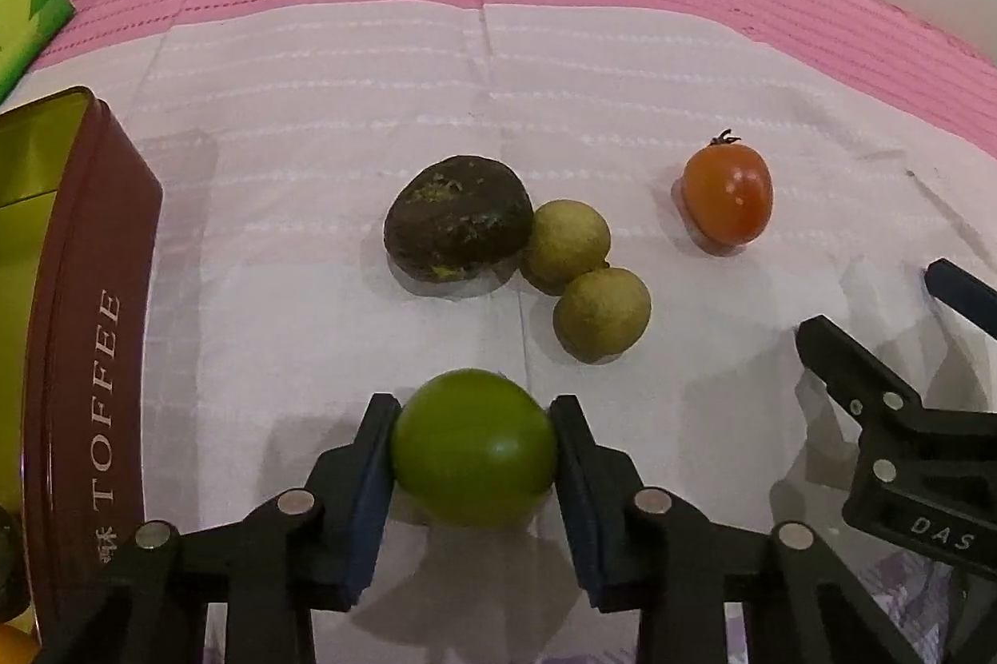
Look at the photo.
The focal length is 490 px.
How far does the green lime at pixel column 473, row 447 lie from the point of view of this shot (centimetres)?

9.5 cm.

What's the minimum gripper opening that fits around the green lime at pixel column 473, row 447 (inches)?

Around 1.4 in across.

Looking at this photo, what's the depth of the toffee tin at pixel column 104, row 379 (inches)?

Roughly 4.1 in.

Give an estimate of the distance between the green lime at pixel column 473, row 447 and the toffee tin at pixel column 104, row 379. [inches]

Straight line: 4.0 in.

